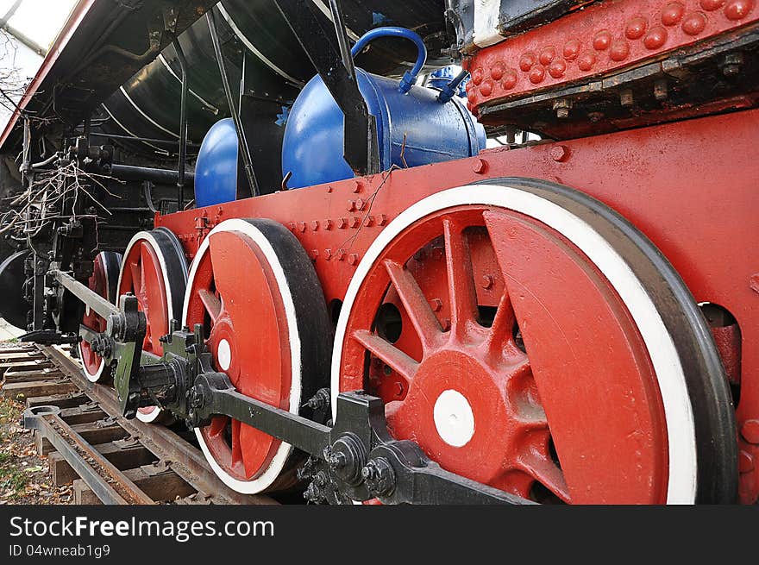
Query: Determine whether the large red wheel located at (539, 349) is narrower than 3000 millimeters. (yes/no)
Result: Yes
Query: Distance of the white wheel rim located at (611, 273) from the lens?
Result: 217.9 centimeters
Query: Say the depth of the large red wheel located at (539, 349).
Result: 234.9 centimeters
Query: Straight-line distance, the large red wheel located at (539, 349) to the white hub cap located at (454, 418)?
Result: 46.6 centimeters
